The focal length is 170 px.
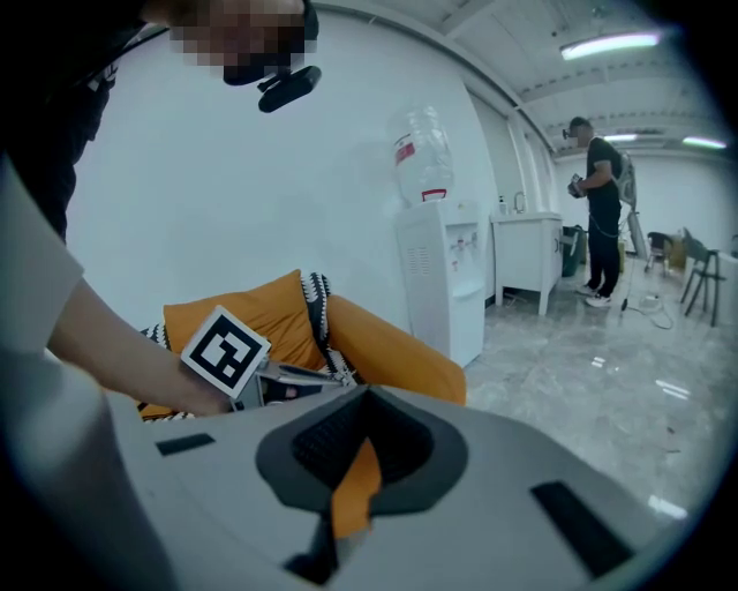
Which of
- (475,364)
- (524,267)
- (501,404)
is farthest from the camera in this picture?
(524,267)

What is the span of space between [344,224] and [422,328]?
0.637 metres

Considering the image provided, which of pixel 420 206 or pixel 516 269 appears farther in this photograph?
pixel 516 269

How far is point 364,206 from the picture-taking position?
0.775 m

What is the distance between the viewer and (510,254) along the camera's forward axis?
1.188m

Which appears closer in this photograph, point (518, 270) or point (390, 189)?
point (390, 189)

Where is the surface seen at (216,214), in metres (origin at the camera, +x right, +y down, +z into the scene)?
(-0.595, -0.331, 0.516)

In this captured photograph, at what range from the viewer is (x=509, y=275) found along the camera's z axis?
124.2cm

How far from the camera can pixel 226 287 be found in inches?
22.80

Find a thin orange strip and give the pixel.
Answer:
[356, 485]

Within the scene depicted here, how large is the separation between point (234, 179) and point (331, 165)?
1.380 ft

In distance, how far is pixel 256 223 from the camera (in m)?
0.594

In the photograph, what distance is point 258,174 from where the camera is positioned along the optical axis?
1.829 feet

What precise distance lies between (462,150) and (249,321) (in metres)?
1.711

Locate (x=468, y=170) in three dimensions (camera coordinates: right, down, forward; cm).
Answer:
(77.1, -98.8, 105.6)

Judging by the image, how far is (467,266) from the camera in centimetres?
65.8

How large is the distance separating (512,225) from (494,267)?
1.274 feet

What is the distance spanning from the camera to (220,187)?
1.644 feet
